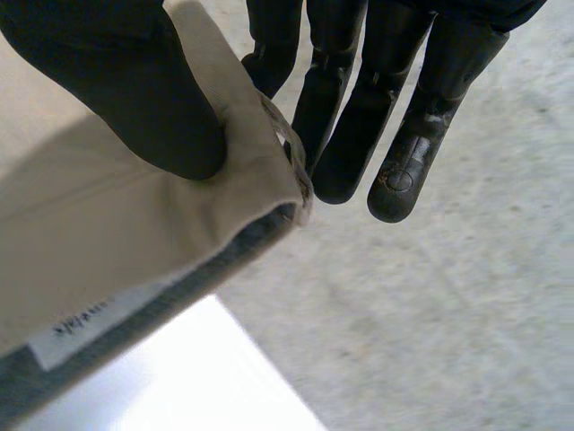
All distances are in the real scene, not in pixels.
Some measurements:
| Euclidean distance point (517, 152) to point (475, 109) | 9 centimetres |
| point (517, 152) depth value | 51 centimetres |
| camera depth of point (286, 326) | 58 centimetres |
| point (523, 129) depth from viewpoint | 51 centimetres |
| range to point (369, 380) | 56 centimetres |
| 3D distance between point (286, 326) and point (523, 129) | 47 centimetres |
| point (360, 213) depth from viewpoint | 55 centimetres |
